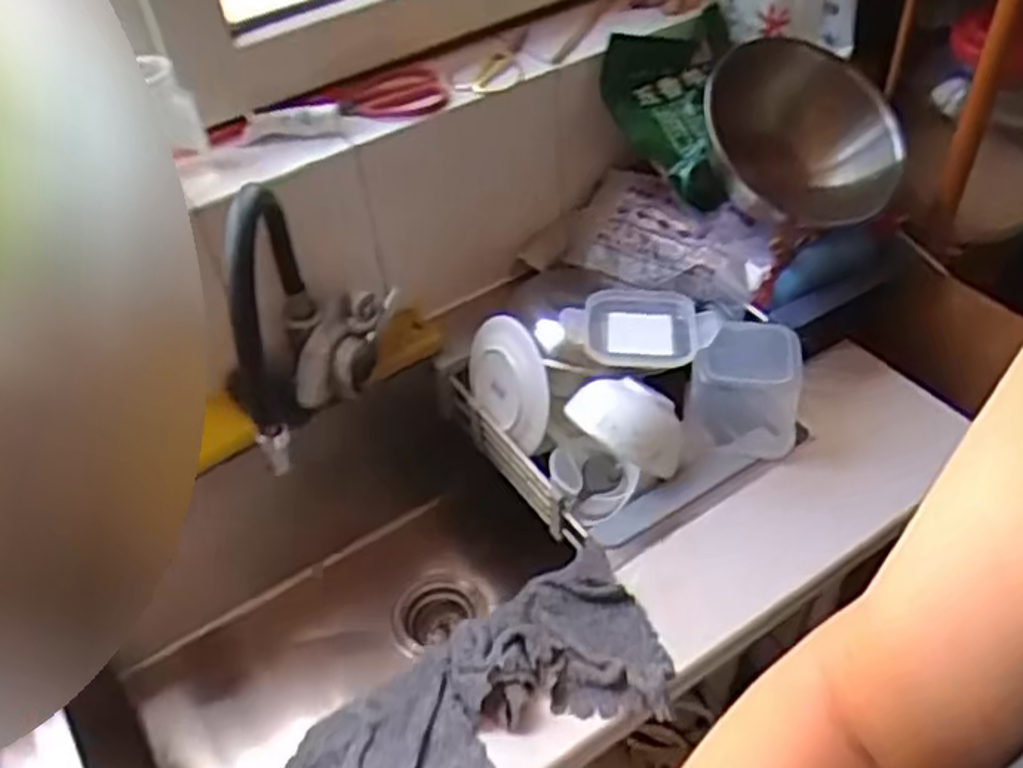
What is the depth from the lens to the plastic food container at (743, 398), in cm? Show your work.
Edges: (745, 320), (745, 455)
Physical size parallel to the image plane ~ 13.4 cm
Size in the image = 455 - 320 = 135 px
Focal length ~ 890 px
Distance from the camera = focal length * physical size / size in the image = 890 * 13.4 / 135 = 88.3 cm
